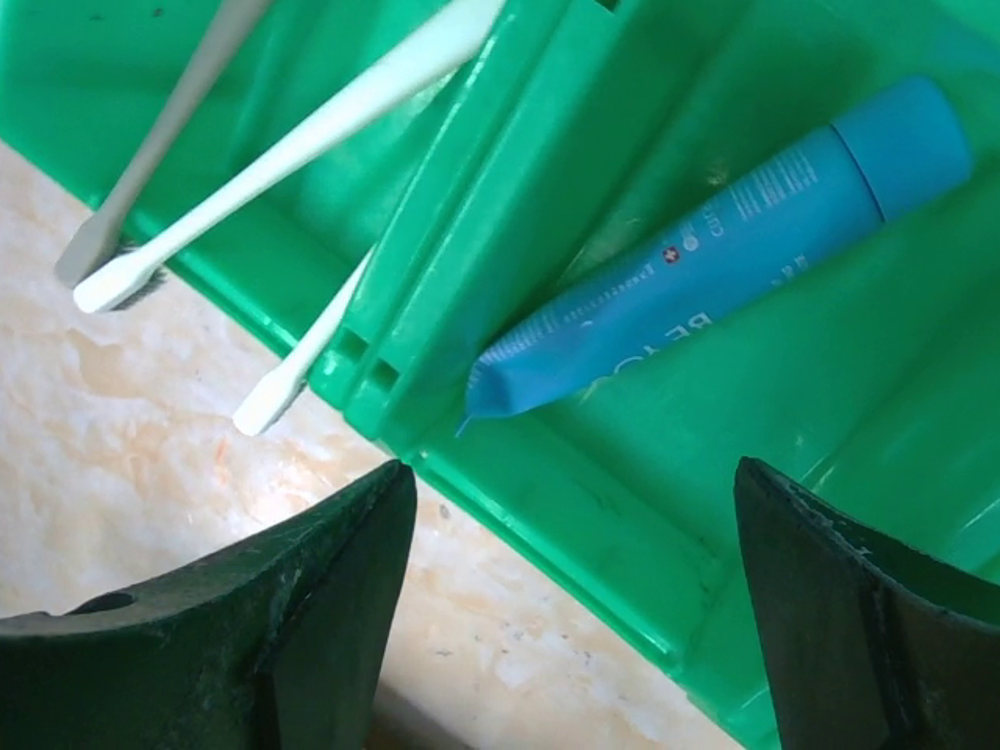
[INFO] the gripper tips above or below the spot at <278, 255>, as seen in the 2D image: below
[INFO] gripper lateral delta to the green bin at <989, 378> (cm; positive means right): 11.1
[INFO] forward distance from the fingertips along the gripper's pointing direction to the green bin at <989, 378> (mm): 35
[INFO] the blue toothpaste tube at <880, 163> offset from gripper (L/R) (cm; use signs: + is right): 6.8
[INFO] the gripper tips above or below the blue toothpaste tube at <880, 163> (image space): below
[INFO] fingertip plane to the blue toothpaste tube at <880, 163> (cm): 5.3
